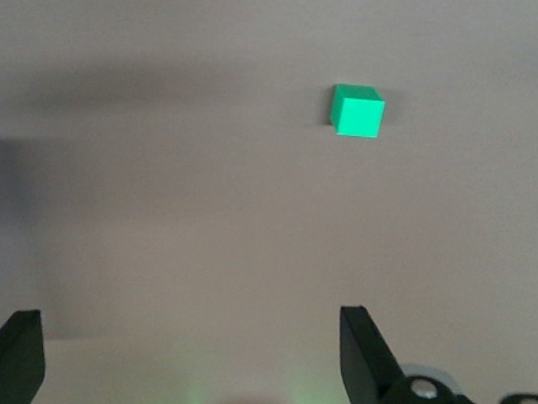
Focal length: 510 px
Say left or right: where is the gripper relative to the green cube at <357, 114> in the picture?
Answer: left
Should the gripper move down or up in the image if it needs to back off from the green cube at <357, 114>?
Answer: down
